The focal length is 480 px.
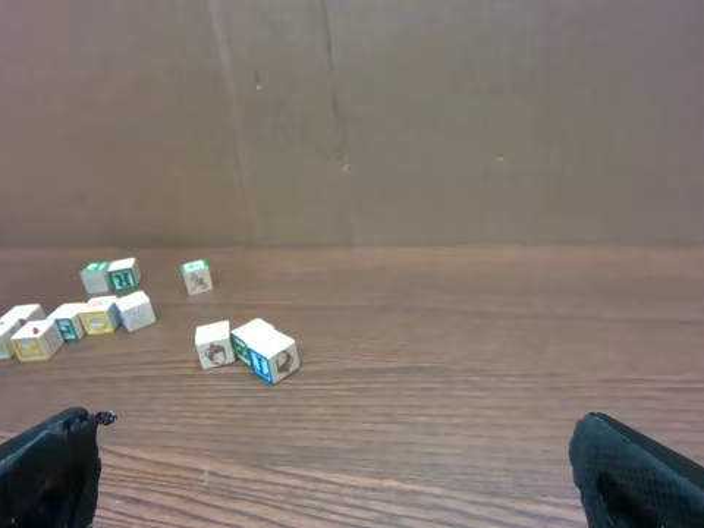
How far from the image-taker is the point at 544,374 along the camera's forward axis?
1.250ft

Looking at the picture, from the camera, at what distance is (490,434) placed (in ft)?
1.090

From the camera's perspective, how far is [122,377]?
43.6 cm

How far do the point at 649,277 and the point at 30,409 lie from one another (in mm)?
609

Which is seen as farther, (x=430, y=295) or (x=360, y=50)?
(x=360, y=50)

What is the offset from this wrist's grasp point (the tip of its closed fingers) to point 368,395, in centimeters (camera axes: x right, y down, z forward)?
(1.5, 7.0, 28.6)

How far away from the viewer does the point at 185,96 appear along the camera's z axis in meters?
0.625

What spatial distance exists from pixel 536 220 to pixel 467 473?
37.0 centimetres

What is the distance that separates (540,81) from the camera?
0.520 meters

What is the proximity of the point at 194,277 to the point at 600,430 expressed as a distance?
1.758 ft

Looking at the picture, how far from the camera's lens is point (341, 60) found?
56.0cm

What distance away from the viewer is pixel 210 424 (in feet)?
1.214

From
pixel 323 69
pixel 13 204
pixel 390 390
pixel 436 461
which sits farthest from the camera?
pixel 13 204

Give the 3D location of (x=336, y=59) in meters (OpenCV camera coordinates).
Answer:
(-0.018, -0.242, 0.560)

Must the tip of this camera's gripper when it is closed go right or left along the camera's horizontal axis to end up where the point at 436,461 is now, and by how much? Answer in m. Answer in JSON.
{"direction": "right", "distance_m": 0.057}

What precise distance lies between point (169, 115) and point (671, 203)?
0.636m

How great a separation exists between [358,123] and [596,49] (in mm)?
268

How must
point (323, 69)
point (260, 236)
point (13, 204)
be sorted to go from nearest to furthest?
point (323, 69), point (260, 236), point (13, 204)

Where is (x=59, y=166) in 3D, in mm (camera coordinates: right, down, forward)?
(-459, -153, 735)

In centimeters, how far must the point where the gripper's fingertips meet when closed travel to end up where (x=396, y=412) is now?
28.0

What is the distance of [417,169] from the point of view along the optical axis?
0.594m

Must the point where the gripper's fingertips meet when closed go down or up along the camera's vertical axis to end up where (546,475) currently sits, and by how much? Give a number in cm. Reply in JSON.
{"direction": "down", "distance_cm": 9.8}

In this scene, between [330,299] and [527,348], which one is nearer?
[527,348]

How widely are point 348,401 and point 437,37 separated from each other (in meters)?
0.401

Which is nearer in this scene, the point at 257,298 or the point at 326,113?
the point at 257,298

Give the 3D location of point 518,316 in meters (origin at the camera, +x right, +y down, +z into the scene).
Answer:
(0.161, 0.050, 0.461)

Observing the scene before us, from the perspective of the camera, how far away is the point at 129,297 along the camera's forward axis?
51.8cm
